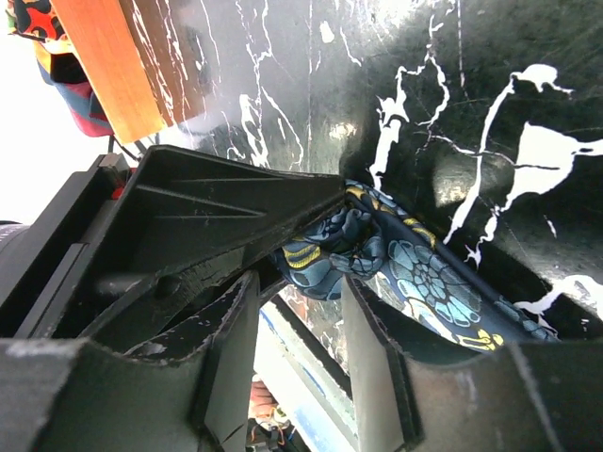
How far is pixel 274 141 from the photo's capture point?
19.8 cm

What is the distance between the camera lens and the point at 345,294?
0.135 m

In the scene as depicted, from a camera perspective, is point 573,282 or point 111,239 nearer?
point 573,282

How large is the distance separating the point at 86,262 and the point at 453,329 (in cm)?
12.4

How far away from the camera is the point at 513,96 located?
0.085 meters

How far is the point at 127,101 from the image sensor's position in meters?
0.356

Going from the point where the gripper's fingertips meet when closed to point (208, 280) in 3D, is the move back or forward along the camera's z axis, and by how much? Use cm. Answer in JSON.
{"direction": "back", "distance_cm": 2.3}

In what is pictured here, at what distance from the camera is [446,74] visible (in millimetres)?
97

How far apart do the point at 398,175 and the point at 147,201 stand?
93 millimetres

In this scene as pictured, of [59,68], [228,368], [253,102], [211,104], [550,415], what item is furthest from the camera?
[59,68]

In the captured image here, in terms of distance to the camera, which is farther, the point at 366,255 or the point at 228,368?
the point at 366,255

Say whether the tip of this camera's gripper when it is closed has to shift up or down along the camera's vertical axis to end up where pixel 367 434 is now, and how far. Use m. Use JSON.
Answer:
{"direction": "down", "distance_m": 0.031}

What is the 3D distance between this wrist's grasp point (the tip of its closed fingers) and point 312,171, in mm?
58

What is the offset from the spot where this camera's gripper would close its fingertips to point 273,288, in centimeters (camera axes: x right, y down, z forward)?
(-1.2, 0.6, 0.8)

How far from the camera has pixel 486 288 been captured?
4.70 inches

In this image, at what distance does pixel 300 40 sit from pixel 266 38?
0.025 metres

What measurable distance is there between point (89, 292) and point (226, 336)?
51 millimetres

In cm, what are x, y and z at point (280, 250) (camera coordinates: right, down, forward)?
(-1.0, 0.8, 14.6)

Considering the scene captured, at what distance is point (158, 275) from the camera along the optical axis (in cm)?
11.2

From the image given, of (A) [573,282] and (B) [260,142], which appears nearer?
(A) [573,282]

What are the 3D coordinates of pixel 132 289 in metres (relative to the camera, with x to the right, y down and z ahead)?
(-0.051, 0.017, 0.108)

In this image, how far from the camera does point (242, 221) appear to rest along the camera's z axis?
0.138m

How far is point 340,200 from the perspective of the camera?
0.150 m

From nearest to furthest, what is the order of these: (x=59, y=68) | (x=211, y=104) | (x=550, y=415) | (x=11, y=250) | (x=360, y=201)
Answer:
(x=550, y=415), (x=11, y=250), (x=360, y=201), (x=211, y=104), (x=59, y=68)

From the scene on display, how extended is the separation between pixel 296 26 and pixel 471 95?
7.5 centimetres

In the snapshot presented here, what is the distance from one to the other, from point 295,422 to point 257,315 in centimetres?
68.6

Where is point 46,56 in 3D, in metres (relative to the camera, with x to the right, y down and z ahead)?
(-0.257, -0.172, 0.362)
